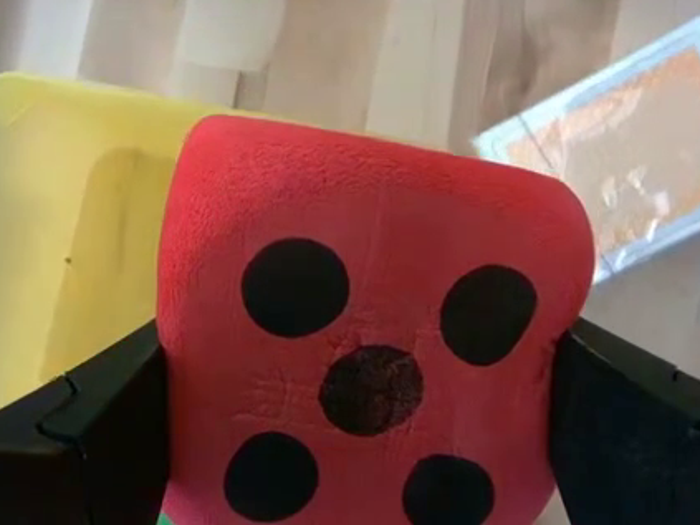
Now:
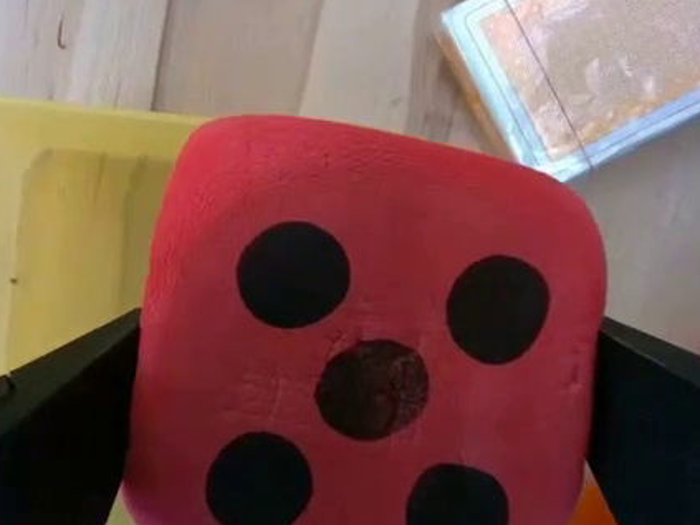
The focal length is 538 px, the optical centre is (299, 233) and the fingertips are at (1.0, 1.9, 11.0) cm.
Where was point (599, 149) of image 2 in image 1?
[619, 258]
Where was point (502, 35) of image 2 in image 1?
[525, 158]
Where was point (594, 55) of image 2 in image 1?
[610, 174]
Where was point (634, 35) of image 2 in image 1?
[645, 158]
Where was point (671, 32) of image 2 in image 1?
[678, 155]
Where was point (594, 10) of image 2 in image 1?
[607, 136]
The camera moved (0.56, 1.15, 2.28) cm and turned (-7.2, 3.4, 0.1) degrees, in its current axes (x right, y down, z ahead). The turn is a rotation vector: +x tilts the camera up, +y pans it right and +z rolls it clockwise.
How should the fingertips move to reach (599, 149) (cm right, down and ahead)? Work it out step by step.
Same point in image 1: (619, 258)
Lens distortion: small
Corrected for the turn = (619, 258) rotated by (7.2, -3.4, -0.1) degrees = (578, 190)
Disparity in y = 190 − 149 = 41 px
Pixels from centre = 190 − 233 = -43 px
Depth = (focal length × move down − pixels from centre × move ahead) / disparity = (538 × 1.15 − (-43) × 2.28) / 41 = (618.7 − (-98.04)) / 41 = 716.74 / 41 = 17.5 cm
Right of the camera = (x − centre x) × depth / focal length = (599 − 299) × 17.5 / 538 = 9.8 cm
Down from the camera = (y − centre y) × depth / focal length = (149 − 233) × 17.5 / 538 = -2.7 cm
Offset = (right, down, depth) − fingertips = (9.8, -2.7, 17.5) − (1.0, 1.9, 11.0) = (8.8, -4.6, 6.5) cm
Between the fingers? no
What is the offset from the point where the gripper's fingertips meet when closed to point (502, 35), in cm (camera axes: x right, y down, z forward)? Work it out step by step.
Same point in image 1: (525, 158)
Lens distortion: small
Corrected for the turn = (525, 158) rotated by (7.2, -3.4, -0.1) degrees = (493, 90)
Disparity in y = 90 − 35 = 55 px
Pixels from centre = 90 − 233 = -143 px
Depth = (focal length × move down − pixels from centre × move ahead) / disparity = (538 × 1.15 − (-143) × 2.28) / 55 = (618.7 − (-326.04)) / 55 = 944.74 / 55 = 17.2 cm
Right of the camera = (x − centre x) × depth / focal length = (502 − 299) × 17.2 / 538 = 6.5 cm
Down from the camera = (y − centre y) × depth / focal length = (35 − 233) × 17.2 / 538 = -6.3 cm
Offset = (right, down, depth) − fingertips = (6.5, -6.3, 17.2) − (1.0, 1.9, 11.0) = (5.5, -8.2, 6.2) cm
Between the fingers? no
